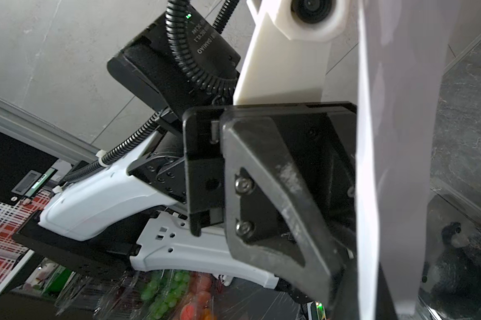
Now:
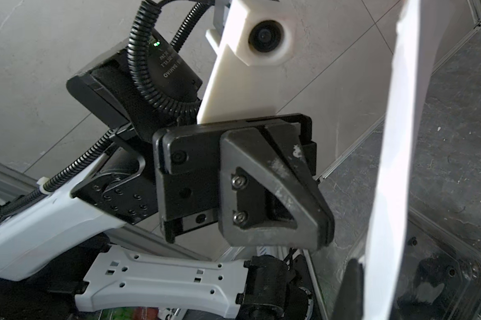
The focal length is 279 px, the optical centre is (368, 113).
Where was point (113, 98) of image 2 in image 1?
moved
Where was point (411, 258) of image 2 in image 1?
[454, 245]
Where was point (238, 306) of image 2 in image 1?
[276, 279]
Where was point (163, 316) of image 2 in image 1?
[216, 275]
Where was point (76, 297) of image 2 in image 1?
[131, 258]
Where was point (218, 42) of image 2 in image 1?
moved
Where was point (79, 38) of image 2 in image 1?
[124, 16]
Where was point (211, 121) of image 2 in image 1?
moved
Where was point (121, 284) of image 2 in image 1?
[169, 249]
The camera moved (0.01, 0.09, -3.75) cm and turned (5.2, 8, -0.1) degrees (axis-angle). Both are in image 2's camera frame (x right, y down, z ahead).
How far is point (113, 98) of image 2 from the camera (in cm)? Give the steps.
Same point in image 1: it moved, so can't triangulate
Depth by eye ≈ 18.7 cm
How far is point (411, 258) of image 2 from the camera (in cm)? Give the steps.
Same point in image 1: (454, 245)
Lens distortion: small, but non-square pixels can throw off triangulation
Depth by eye ≈ 38.6 cm
